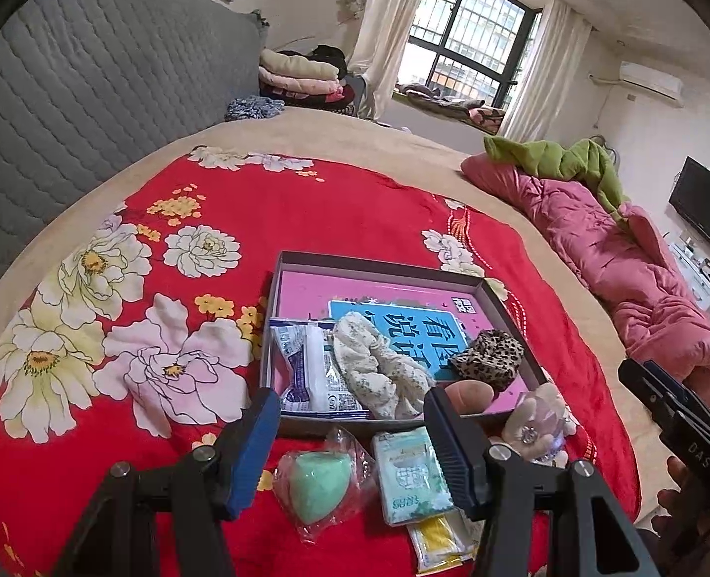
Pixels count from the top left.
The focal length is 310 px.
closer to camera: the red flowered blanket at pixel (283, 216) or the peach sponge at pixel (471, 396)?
the peach sponge

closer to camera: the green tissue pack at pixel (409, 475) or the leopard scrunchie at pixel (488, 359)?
the green tissue pack

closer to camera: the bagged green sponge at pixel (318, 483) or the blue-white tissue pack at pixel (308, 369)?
the bagged green sponge

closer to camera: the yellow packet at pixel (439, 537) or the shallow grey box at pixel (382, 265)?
the yellow packet

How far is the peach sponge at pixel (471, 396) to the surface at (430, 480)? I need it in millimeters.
about 89 mm

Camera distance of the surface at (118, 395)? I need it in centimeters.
about 18.2 cm

